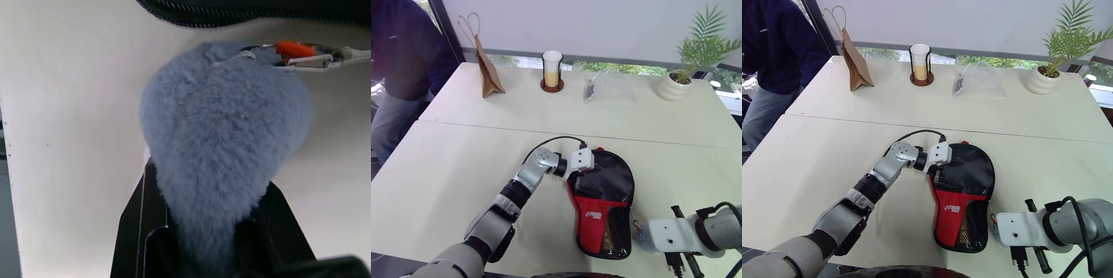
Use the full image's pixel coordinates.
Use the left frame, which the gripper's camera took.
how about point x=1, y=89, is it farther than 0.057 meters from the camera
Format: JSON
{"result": true}

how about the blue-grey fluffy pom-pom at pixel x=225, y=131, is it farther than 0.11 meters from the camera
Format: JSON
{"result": false}

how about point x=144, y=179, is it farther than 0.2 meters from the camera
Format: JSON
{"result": false}

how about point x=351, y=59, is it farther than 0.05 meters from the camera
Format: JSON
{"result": true}

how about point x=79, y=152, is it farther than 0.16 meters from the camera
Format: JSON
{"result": false}

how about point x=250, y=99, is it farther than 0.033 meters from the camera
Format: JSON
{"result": true}

